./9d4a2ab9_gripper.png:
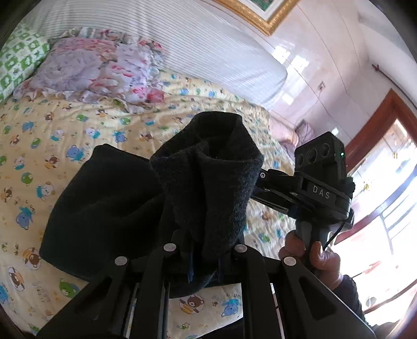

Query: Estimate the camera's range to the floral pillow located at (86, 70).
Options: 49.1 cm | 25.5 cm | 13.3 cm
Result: 25.5 cm
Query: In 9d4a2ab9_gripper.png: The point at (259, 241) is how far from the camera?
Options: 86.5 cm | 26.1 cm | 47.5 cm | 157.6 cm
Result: 26.1 cm
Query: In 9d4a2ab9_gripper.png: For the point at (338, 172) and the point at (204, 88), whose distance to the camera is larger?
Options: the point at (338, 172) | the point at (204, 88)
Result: the point at (204, 88)
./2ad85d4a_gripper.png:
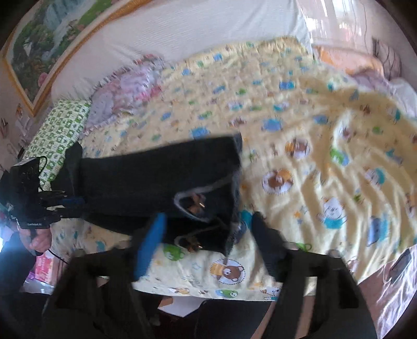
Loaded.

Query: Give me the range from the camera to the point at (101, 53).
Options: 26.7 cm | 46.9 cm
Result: 46.9 cm
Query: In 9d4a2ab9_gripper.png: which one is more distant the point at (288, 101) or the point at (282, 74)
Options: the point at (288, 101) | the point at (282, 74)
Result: the point at (288, 101)
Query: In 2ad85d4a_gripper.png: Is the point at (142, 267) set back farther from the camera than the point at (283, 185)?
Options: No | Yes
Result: No
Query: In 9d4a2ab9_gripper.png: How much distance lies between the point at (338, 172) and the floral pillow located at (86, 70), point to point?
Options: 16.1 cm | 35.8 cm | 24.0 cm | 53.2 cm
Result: 53.2 cm
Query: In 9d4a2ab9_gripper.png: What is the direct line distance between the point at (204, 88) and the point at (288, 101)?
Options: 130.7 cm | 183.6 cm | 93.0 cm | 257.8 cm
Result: 93.0 cm
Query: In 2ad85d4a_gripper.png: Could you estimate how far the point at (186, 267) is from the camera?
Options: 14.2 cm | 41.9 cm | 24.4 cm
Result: 14.2 cm
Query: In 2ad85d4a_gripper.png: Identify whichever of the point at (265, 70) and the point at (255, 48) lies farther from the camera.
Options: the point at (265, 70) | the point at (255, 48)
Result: the point at (255, 48)
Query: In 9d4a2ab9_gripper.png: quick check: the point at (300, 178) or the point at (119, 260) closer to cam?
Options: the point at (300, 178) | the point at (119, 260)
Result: the point at (119, 260)
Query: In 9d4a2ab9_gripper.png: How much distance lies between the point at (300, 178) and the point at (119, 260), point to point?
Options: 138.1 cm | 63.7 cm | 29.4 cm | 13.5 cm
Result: 13.5 cm
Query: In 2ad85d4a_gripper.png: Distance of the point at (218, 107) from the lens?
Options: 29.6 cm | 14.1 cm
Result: 29.6 cm
